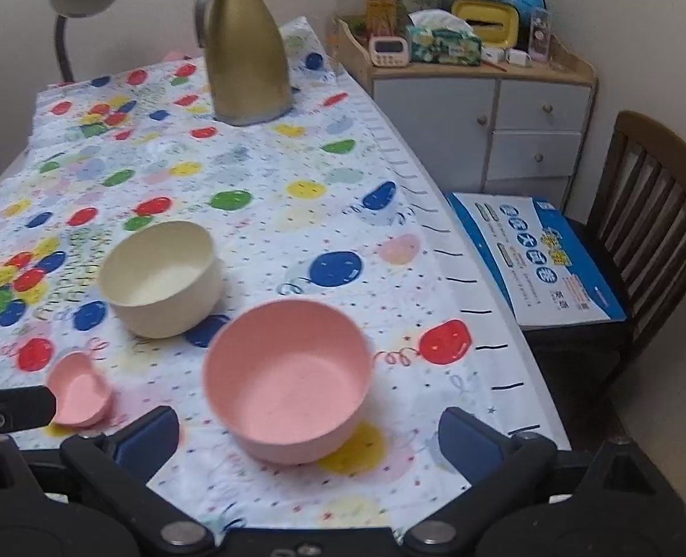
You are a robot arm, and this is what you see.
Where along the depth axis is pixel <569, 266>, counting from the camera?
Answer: About 814 mm.
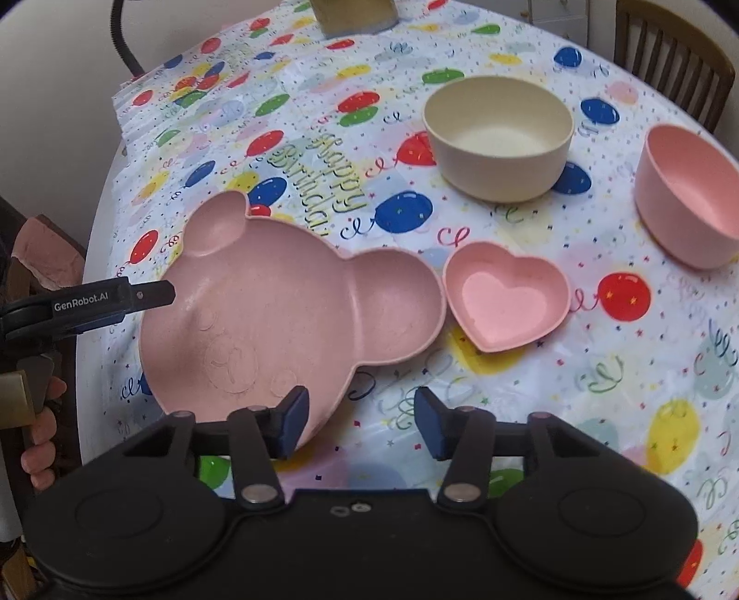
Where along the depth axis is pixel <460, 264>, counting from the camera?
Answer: About 200 mm.
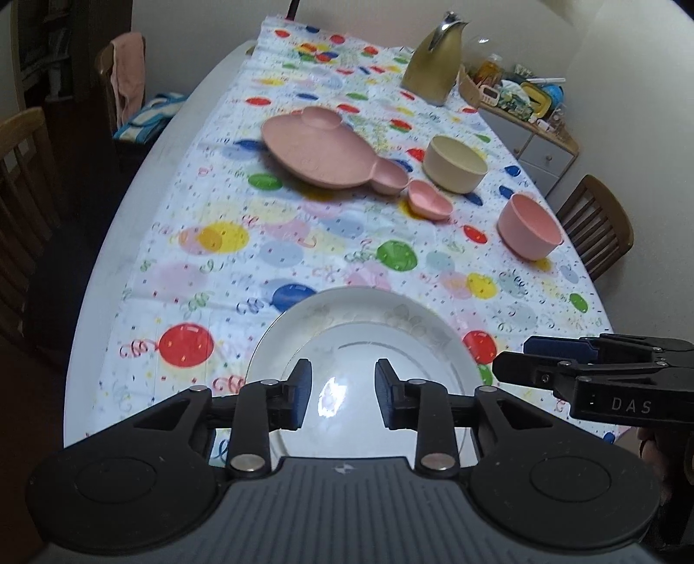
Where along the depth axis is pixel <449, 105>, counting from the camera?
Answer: About 800 mm.
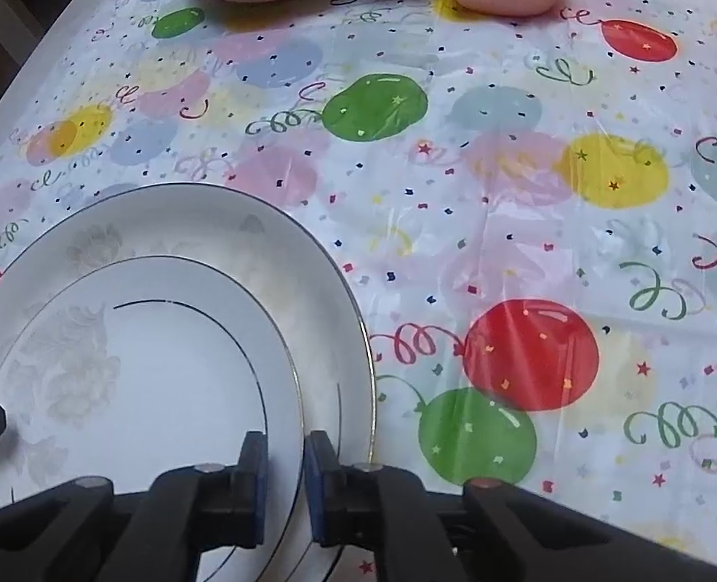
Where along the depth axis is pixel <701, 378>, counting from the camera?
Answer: About 164 mm.
